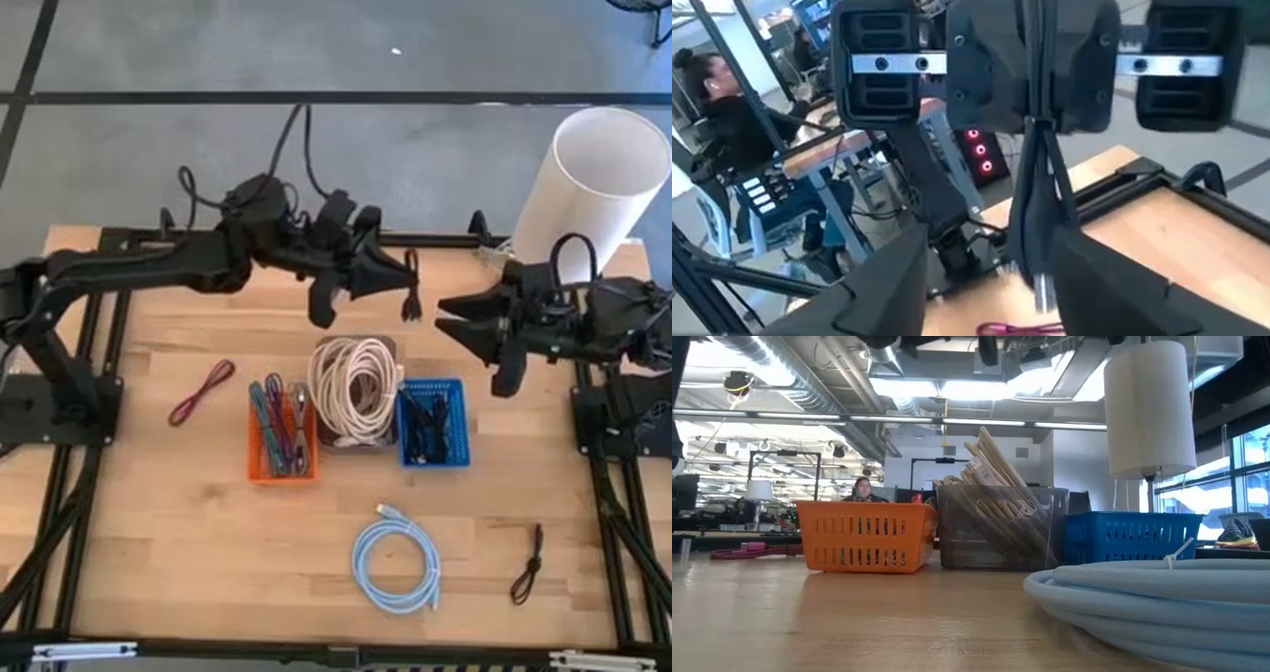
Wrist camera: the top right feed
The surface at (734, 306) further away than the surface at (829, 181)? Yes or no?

no

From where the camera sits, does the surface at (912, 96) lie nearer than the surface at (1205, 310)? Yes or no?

no

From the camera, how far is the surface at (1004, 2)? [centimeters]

19.6

